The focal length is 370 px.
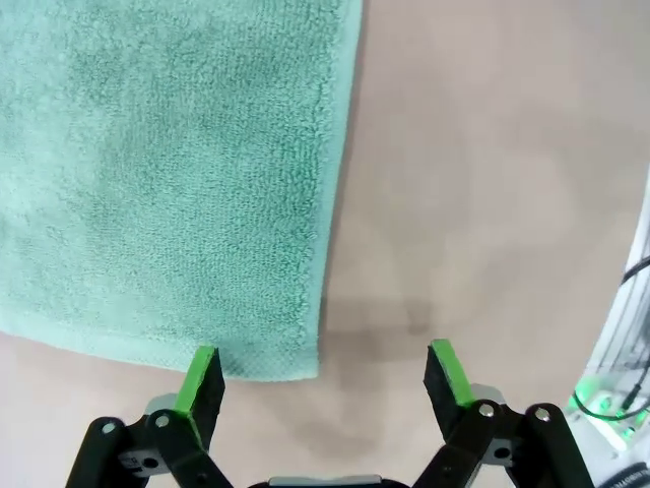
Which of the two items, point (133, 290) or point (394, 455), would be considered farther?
point (394, 455)

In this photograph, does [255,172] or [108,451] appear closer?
[108,451]

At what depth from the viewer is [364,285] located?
0.146m

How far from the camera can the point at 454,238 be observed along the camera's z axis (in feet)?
0.461

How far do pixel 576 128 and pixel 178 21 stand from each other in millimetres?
166

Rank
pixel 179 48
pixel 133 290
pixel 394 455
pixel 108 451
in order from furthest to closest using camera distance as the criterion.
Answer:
pixel 394 455 > pixel 133 290 > pixel 179 48 > pixel 108 451

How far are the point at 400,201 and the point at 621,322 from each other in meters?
0.383

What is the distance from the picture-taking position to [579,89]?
12.1cm

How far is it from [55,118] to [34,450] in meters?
0.239

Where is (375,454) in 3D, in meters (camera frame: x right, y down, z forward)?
(0.028, 0.110, 0.179)

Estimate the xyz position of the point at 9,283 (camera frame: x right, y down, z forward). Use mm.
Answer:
(-161, 16, 139)

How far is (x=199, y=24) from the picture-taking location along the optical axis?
0.110m

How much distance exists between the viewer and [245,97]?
0.394 ft

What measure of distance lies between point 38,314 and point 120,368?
53 millimetres

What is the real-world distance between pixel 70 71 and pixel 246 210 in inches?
3.79

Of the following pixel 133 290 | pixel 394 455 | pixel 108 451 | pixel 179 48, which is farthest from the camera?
pixel 394 455

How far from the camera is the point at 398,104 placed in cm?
12.3

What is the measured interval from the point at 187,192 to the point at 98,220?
43mm

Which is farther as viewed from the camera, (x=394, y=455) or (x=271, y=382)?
(x=394, y=455)

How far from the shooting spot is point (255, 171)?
0.423ft

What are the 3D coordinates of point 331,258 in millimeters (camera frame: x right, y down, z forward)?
(3, 3, 142)

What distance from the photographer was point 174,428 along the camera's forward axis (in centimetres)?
8.9

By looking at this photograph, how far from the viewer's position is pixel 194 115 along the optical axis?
12.1 centimetres
